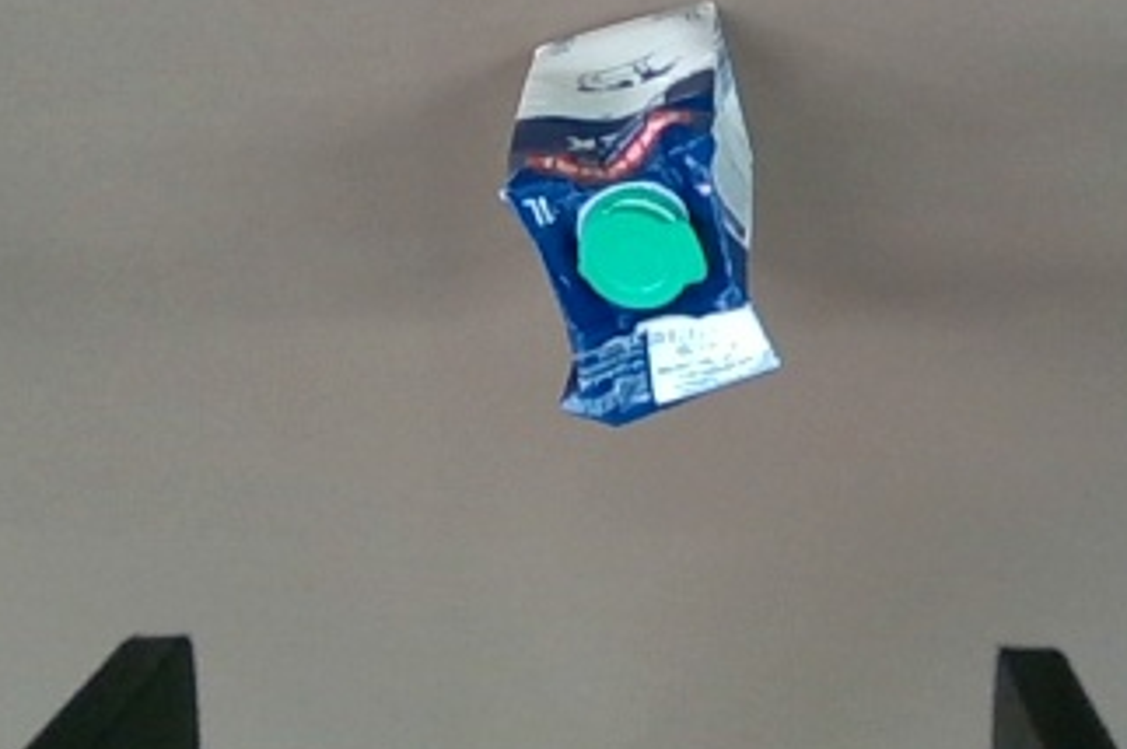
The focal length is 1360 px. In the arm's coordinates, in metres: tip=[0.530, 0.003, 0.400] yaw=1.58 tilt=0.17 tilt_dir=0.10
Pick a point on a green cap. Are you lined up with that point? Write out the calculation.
Green cap: at (638, 253)
Where the gripper would land: (636, 184)
Offset right in the image ≈ 0.000 m
Offset up in the image ≈ -0.017 m
Image right, in the arm's axes = (cos(yaw), sin(yaw)) = (cos(1.58), sin(1.58)) = (-0.009, 1.000)
Image up, in the arm's axes = (-sin(yaw), cos(yaw)) = (-1.000, -0.009)
Move = offset right × image right + offset up × image up = 0.000 × (-0.009, 1.000) + (-0.017) × (-1.000, -0.009) = (0.017, 0.000) m
Goal = tip + move = (0.530, 0.003) + (0.017, 0.000) = (0.547, 0.003) m
Distance to move = √(0.017² + 0.000²) = 0.017 m
Lined up (within 0.02 m)? 0.017 < 0.02, so yes
